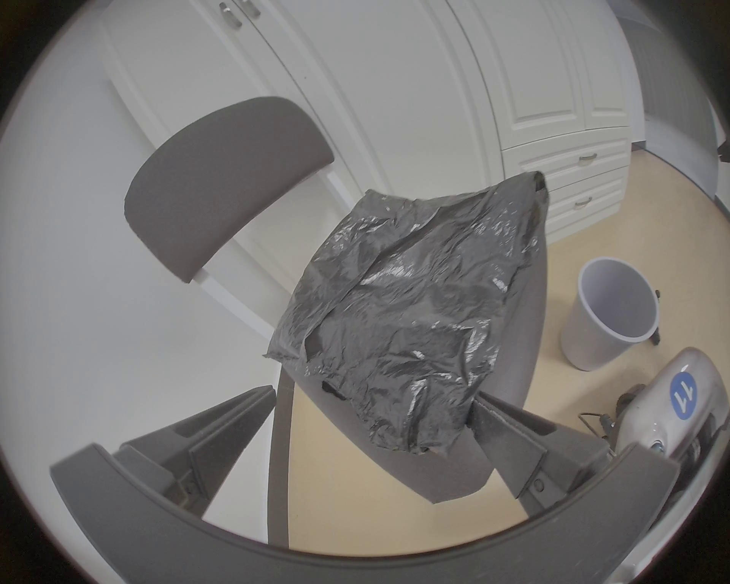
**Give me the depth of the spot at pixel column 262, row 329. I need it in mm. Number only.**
349

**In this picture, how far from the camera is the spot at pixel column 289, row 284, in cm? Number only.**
66.7

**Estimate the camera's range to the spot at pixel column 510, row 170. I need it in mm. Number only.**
422

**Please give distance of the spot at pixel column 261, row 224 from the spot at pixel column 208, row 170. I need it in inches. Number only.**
11.5

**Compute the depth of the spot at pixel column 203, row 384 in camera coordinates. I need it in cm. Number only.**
46.2

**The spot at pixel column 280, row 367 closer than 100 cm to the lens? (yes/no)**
yes

